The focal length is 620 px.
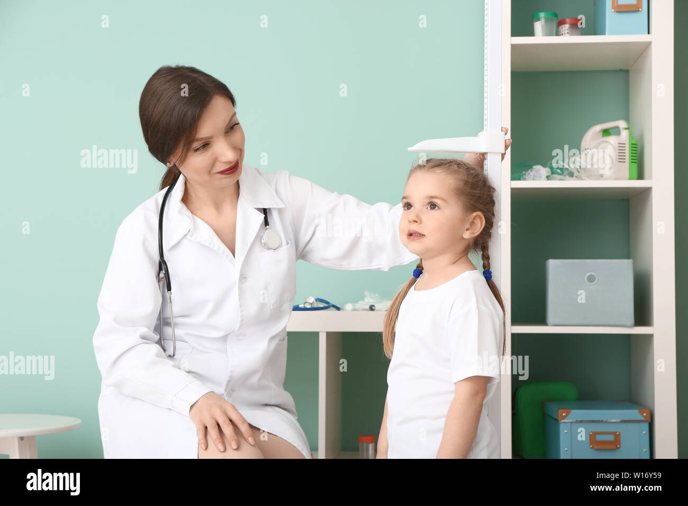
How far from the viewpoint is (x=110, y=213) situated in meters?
2.47

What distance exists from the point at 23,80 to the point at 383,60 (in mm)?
1458

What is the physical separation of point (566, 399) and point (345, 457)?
2.63ft

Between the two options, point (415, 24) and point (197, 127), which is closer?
point (197, 127)

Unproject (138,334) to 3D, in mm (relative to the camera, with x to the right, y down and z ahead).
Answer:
(-381, 151, 1153)

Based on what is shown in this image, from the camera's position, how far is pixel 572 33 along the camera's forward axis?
6.91 feet

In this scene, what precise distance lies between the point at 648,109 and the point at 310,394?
5.11ft

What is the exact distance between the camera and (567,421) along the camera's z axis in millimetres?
1904

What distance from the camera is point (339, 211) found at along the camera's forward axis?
4.39 ft

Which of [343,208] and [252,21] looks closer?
[343,208]

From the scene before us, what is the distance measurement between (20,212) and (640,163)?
7.68 ft

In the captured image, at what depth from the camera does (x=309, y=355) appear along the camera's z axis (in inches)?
93.2

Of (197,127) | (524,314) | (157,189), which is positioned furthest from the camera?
(524,314)

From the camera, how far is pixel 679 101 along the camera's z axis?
2273 mm

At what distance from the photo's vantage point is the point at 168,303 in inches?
48.6

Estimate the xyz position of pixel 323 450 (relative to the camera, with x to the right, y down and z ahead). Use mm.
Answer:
(-66, 641, 2020)

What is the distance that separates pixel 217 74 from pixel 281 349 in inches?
58.3

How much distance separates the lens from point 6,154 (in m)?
2.50

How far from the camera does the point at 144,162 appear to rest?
246cm

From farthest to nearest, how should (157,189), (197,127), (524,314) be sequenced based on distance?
(524,314)
(157,189)
(197,127)

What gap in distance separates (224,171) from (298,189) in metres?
0.22

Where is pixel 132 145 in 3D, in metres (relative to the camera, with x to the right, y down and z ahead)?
(-0.84, -0.43, 2.46)

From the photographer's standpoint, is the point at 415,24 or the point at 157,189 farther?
the point at 415,24
